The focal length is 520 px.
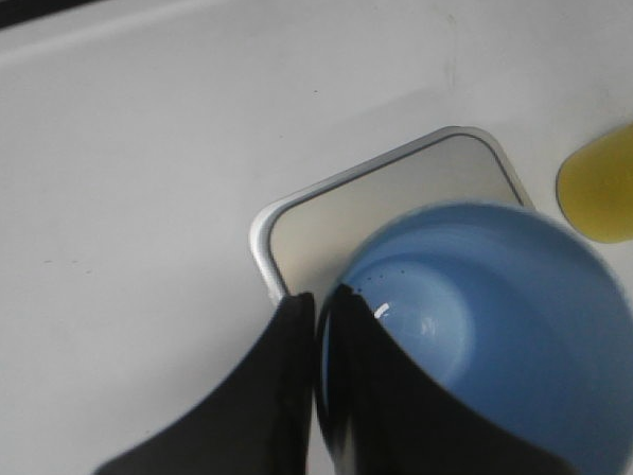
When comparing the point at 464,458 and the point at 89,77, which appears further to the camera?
the point at 89,77

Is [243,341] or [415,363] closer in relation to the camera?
[415,363]

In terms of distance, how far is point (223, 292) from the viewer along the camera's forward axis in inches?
11.24

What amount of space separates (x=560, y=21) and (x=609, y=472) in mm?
296

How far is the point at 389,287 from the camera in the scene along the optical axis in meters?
0.20

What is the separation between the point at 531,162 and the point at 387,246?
0.17 metres

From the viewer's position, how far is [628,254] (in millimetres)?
317

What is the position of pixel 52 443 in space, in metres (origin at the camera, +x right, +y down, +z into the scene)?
(-0.129, 0.100, 0.263)

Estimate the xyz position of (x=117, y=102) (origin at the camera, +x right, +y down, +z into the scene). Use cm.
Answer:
(-11.3, -7.7, 29.4)

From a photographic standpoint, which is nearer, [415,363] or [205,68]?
[415,363]

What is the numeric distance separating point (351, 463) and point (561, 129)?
307mm

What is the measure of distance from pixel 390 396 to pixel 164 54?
278mm

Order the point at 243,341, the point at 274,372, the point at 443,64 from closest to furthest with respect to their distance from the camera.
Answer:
1. the point at 274,372
2. the point at 243,341
3. the point at 443,64

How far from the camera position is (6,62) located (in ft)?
0.95

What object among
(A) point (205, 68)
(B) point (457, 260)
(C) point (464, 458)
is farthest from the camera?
(A) point (205, 68)

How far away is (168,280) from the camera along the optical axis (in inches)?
11.14

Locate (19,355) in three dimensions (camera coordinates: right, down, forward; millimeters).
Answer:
(-149, 59, 267)

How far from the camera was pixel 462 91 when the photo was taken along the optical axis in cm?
32.3

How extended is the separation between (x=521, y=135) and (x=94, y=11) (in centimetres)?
26.8

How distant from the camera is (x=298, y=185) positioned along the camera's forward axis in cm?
30.0

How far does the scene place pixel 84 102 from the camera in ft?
0.96

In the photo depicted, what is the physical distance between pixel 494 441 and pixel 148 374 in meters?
0.24

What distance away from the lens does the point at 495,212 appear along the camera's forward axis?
174 mm
